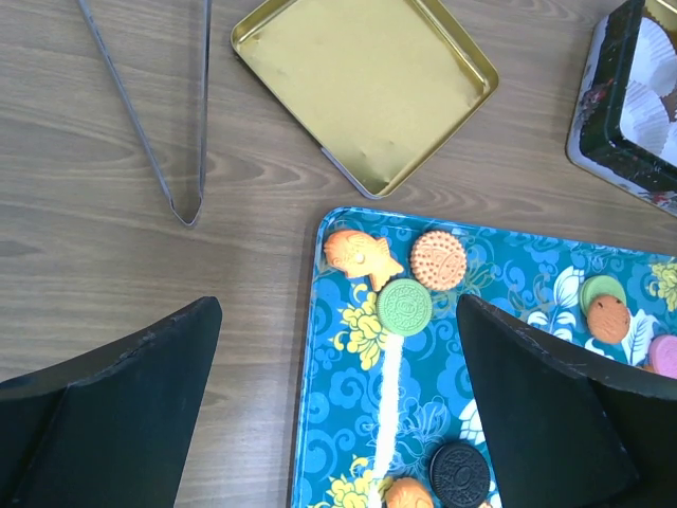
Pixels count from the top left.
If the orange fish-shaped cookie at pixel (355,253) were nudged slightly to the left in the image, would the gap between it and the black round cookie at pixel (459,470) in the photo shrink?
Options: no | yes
no
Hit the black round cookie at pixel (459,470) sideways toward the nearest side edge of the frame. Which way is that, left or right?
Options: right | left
right
